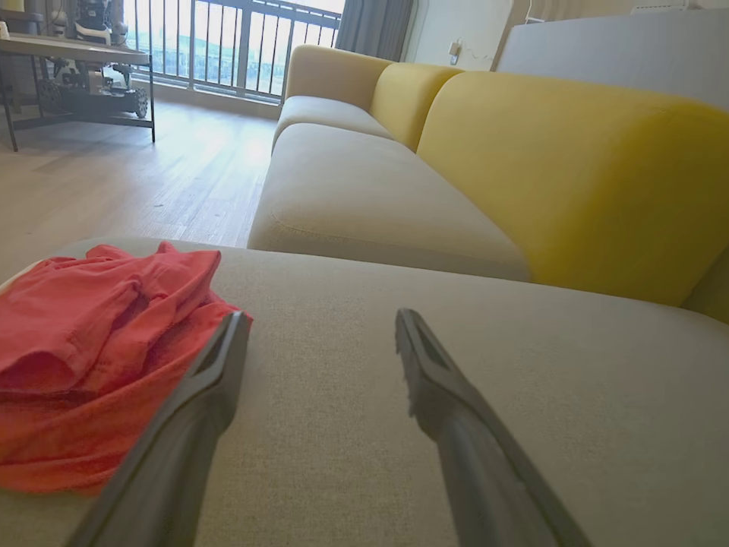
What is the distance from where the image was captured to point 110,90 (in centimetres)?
244.7

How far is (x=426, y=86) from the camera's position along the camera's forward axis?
173.0cm

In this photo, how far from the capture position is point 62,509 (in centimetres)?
17.5

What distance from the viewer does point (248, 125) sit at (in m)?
3.153

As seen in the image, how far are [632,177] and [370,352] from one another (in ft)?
2.086

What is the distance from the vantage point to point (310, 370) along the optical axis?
30.2 centimetres

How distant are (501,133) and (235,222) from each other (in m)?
0.981

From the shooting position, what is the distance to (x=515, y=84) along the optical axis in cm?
111.3

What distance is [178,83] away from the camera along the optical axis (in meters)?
3.537

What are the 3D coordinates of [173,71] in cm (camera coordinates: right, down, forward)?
(-186.0, -199.4, 348.3)

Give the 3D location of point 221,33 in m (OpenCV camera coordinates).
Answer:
(-1.340, -2.275, 3.410)

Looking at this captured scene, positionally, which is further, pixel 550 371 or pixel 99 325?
pixel 550 371

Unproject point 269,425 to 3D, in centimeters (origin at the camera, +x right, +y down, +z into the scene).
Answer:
(-6.6, 10.6, 25.0)

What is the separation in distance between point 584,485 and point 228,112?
12.833 ft

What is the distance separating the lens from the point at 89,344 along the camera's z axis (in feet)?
0.644

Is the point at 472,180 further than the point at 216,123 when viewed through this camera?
No

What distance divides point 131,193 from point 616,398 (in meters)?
1.696

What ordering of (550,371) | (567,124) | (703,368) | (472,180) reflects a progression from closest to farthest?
(550,371) < (703,368) < (567,124) < (472,180)

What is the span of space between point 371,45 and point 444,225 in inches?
130.25

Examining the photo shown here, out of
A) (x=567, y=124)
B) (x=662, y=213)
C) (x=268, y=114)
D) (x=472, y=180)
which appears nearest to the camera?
(x=662, y=213)

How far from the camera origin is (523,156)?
0.958 m

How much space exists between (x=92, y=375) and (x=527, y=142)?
1.009 metres

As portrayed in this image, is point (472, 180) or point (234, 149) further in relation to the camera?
point (234, 149)
